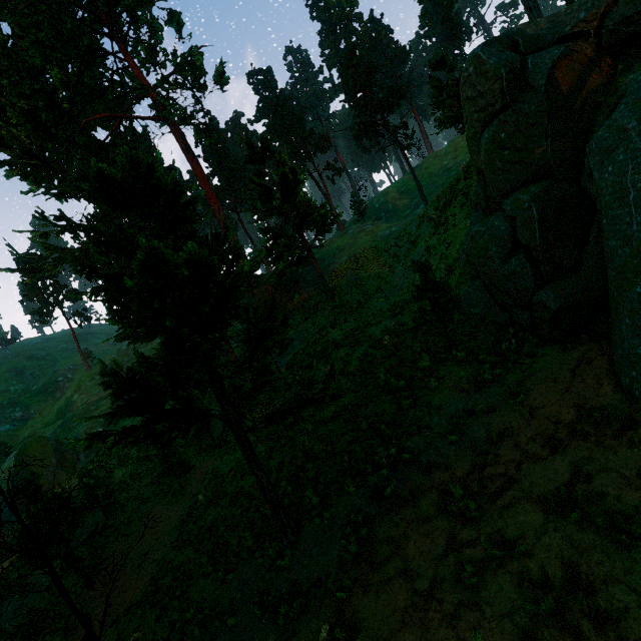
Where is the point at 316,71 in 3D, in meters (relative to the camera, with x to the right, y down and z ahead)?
(-0.84, -59.84, 77.06)

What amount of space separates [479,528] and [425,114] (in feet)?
286

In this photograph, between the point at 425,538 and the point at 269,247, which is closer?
the point at 425,538

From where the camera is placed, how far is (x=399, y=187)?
6194 cm

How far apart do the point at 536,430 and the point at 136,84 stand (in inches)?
1614

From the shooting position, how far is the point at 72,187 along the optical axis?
8039 millimetres

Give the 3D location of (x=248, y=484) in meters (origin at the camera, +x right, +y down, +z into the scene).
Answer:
(-3.08, 7.05, 13.79)

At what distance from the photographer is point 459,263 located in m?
17.1

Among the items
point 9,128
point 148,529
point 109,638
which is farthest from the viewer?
point 9,128

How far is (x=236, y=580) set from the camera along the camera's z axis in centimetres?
929

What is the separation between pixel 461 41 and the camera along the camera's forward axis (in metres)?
62.3

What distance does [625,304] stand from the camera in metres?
8.02

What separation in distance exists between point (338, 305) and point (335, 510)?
20326 millimetres

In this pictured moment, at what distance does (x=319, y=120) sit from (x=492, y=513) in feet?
287

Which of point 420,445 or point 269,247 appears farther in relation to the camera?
point 269,247

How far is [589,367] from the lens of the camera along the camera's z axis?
9195mm

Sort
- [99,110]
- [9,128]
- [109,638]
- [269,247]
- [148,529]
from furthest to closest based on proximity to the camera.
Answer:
[99,110], [9,128], [269,247], [148,529], [109,638]

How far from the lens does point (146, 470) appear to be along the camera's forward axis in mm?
23781

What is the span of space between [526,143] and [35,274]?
48478mm

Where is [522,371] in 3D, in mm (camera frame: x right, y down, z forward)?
(6499, 1629, 10320)

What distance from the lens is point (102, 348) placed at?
77.3m

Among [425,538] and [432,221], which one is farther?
[432,221]

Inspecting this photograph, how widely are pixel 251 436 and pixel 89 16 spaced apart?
169 feet
